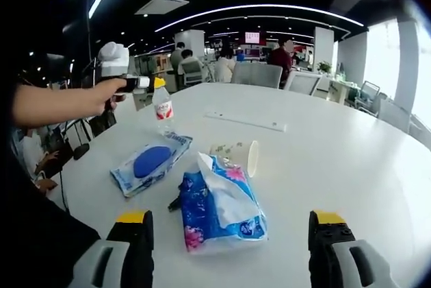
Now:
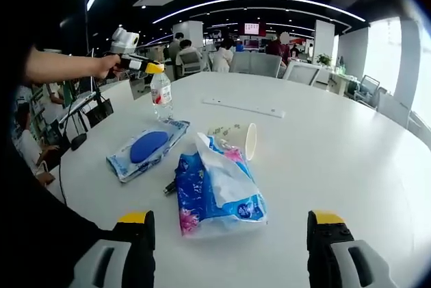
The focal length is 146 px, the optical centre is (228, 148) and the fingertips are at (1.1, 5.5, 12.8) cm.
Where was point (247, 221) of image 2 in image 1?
[249, 240]
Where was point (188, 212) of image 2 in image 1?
[192, 230]
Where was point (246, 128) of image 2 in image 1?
[248, 146]
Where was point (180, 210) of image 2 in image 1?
[185, 228]
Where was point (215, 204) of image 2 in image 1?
[219, 224]
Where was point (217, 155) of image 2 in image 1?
[220, 178]
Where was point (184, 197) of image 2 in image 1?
[188, 215]
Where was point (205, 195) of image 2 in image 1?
[209, 215]
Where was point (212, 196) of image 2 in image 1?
[216, 217]
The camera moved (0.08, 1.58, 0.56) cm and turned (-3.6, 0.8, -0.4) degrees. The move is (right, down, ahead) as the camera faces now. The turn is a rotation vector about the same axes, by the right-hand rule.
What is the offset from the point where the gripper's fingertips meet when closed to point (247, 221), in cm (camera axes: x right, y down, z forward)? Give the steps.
Same point in image 1: (249, 240)
Lens distortion: too large to triangulate
Depth by eye ≈ 13.4 cm
Right of the camera ≈ 1.9 cm
Down from the camera ≈ 7.4 cm
Offset = (right, down, depth) − fingertips = (1.9, 7.4, 13.4) − (1.1, 5.5, 12.8) = (0.8, 1.9, 0.6) cm
Between the fingers? no
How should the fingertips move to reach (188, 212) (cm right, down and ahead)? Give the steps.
Same point in image 1: (192, 230)
Lens distortion: too large to triangulate
Depth by eye ≈ 16.1 cm
Right of the camera ≈ -4.9 cm
Down from the camera ≈ 7.8 cm
Offset = (right, down, depth) − fingertips = (-4.9, 7.8, 16.1) − (1.1, 5.5, 12.8) = (-6.0, 2.3, 3.3) cm
Between the fingers? no
